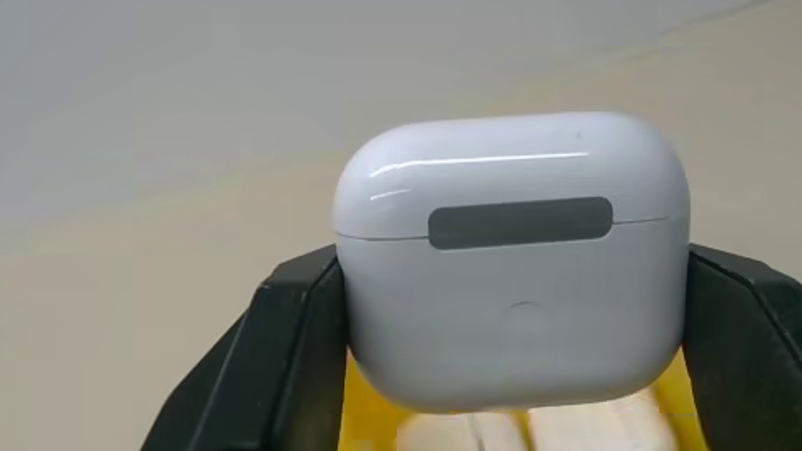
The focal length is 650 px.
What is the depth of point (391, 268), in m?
0.087
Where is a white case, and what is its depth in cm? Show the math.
Position in the image: (512, 250)
Edges: (345, 273), (687, 250)
Apparent size = sqrt((687 - 345)^2 + (273 - 250)^2) = 343 px
Physical size: about 4.7 cm
Depth = focal length * physical size / apparent size = 650 * 4.7 / 343 = 8.9 cm
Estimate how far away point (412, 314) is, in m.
0.089
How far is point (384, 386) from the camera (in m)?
0.093
